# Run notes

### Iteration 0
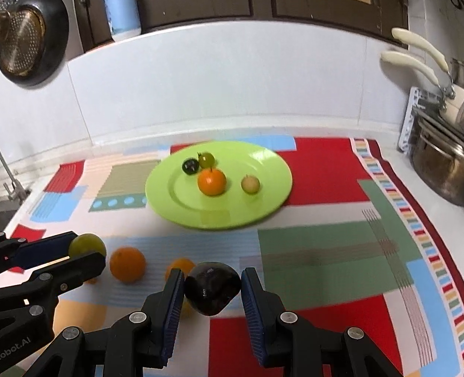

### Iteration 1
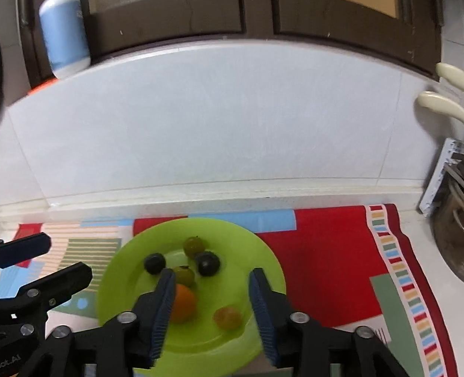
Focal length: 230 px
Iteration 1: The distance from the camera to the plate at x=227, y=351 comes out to 17.3 cm.
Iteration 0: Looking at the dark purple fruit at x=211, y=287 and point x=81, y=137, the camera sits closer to the dark purple fruit at x=211, y=287.
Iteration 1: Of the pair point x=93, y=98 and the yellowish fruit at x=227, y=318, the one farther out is point x=93, y=98.
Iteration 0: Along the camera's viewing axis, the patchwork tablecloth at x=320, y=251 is 24.2 cm out.
